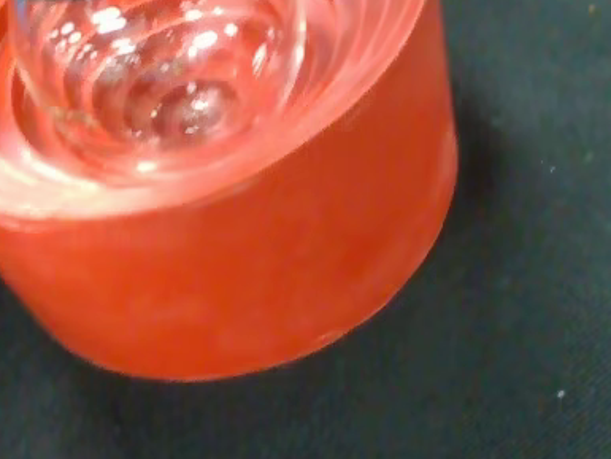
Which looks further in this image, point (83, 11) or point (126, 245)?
point (83, 11)

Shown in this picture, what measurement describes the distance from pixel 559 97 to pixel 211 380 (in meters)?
0.085

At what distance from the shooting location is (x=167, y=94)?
0.159 m

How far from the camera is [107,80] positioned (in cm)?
15.7

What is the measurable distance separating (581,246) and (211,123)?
0.217 ft

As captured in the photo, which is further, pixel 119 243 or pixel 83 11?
pixel 83 11

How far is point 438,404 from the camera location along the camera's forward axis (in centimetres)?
15.5

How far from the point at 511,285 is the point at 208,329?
0.171 feet

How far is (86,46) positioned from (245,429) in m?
0.067

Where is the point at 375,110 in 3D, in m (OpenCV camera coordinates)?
(0.010, -0.016, 0.135)

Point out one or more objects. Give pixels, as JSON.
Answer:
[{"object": "glass bulb", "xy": [165, 37]}]

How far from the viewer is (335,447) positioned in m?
0.154

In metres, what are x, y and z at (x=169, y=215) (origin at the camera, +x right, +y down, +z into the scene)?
(-0.018, -0.002, 0.129)

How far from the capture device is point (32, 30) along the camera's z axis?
156 millimetres

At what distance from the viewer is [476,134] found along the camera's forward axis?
187 millimetres

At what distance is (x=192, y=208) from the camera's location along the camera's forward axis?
129mm

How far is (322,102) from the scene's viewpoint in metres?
0.134

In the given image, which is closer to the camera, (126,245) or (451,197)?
(126,245)
